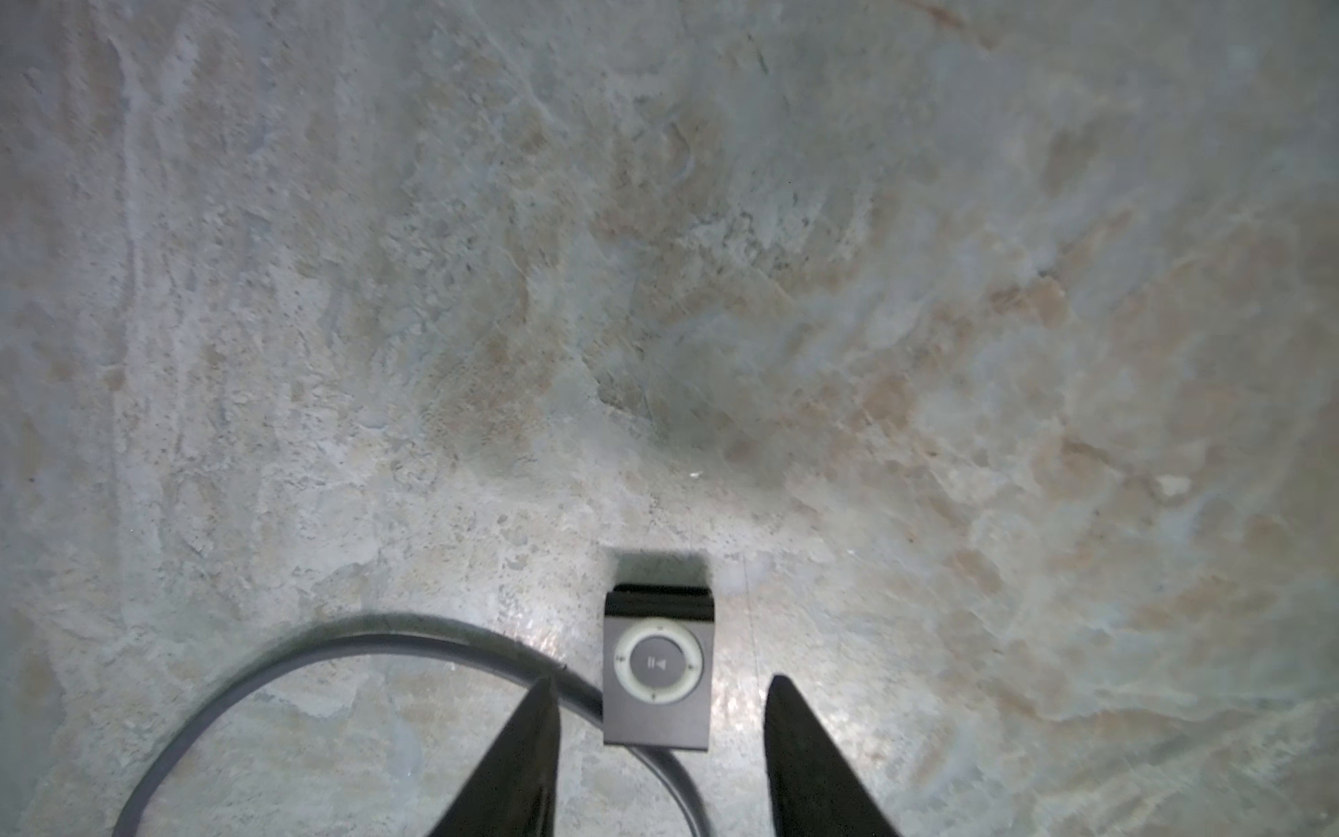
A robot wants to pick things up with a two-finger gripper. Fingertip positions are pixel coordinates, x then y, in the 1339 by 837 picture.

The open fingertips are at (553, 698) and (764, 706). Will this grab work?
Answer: Yes

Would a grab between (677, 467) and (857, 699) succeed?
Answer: No

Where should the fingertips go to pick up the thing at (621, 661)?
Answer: [[571, 655], [750, 664]]

